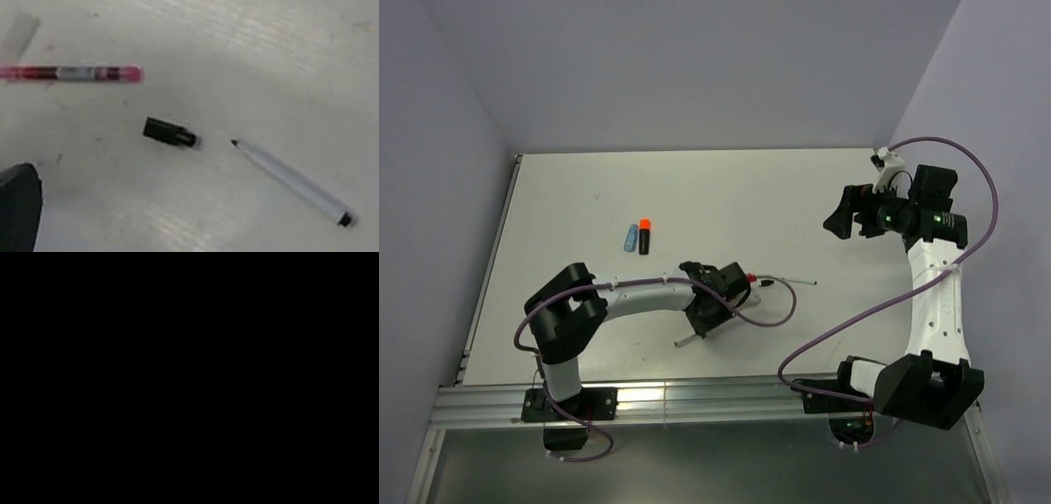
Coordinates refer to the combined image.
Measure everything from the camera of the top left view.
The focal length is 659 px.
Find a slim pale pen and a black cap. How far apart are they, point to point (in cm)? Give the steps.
Slim pale pen: at (292, 180), depth: about 40.0 cm
Black cap: at (172, 131), depth: about 41.9 cm
Gap in the image plane: about 8.1 cm
Depth gap = 41.9 - 40.0 = 1.9 cm
Total distance = sqrt(gap in the image plane^2 + depth gap^2) = sqrt(8.1^2 + 1.9^2) = 8.3 cm
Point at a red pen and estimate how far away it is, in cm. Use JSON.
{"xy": [69, 72], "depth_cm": 45.0}
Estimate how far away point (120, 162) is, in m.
0.439
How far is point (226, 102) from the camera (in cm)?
41.9
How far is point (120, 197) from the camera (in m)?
0.437
